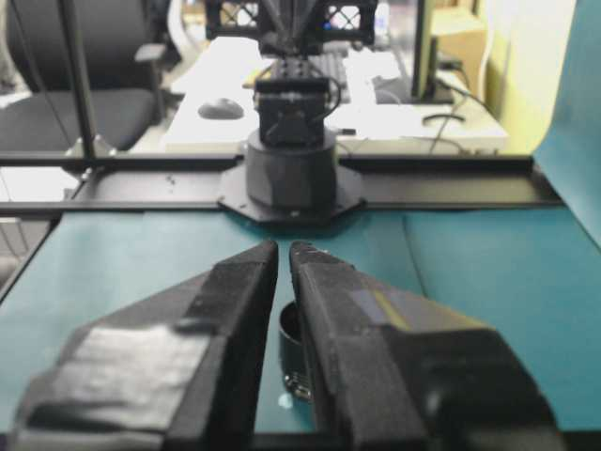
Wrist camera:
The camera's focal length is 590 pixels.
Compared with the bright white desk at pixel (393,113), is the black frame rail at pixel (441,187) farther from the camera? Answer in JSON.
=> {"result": false}
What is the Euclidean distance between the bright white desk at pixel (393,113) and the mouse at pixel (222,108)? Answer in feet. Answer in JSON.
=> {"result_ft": 1.3}
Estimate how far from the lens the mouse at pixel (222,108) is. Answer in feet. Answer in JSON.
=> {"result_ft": 4.3}
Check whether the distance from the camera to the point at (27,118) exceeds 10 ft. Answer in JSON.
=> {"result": false}
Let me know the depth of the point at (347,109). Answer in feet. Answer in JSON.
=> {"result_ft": 4.4}
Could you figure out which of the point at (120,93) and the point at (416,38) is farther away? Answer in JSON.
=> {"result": "point at (120,93)"}
